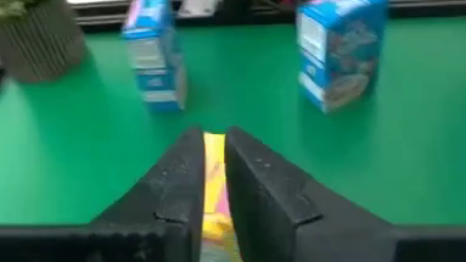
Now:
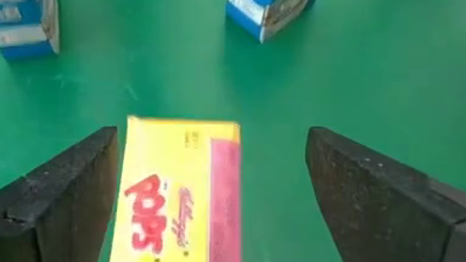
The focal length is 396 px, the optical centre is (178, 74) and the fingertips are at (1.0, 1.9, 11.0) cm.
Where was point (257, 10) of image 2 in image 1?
[318, 90]
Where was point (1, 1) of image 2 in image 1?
[152, 75]
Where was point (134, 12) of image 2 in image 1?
[242, 85]
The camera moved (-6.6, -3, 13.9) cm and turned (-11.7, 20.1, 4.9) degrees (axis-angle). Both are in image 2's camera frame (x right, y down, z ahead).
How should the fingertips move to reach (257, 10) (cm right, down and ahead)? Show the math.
In image 1: (318, 90)
Lens distortion: small
Without the rotation = (318, 90) rotated by (11.7, -20.1, -4.9) degrees = (172, 3)
Disparity in x = 172 − 257 = -85 px
Pixels from centre = 172 − 178 = -6 px
Depth = (focal length × move right − pixels from centre × move ahead) ÷ disparity = (396 × (-6.6) − (-6) × 13.9) ÷ (-85) = (-2613.6 − (-83.4)) ÷ (-85) = -2530.2 ÷ (-85) = 29.8 cm
Right of the camera = (x − centre x) × depth ÷ focal length = (257 − 178) × 29.8 ÷ 396 = 5.9 cm
Down from the camera = (y − centre y) × depth ÷ focal length = (10 − 74) × 29.8 ÷ 396 = -4.8 cm
From the fingertips = (right, down, depth) − fingertips = (5.9, -4.8, 29.8) − (1.0, 1.9, 11.0) = (4.9, -6.7, 18.8) cm
Between the fingers? no
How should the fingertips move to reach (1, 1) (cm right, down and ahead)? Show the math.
In image 1: (152, 75)
Lens distortion: small
Without the rotation = (152, 75) rotated by (11.7, -20.1, -4.9) degrees = (-3, -2)
Disparity in x = -3 − 1 = -4 px, too small to triangulate
Estimated depth ≈ 25.9 cm
Right of the camera = (x − centre x) × depth ÷ focal length = (1 − 178) × 25.9 ÷ 396 = -11.6 cm
Down from the camera = (y − centre y) × depth ÷ focal length = (1 − 74) × 25.9 ÷ 396 = -4.8 cm
From the fingertips = (right, down, depth) − fingertips = (-11.6, -4.8, 25.9) − (1.0, 1.9, 11.0) = (-12.6, -6.7, 14.9) cm
Between the fingers? no
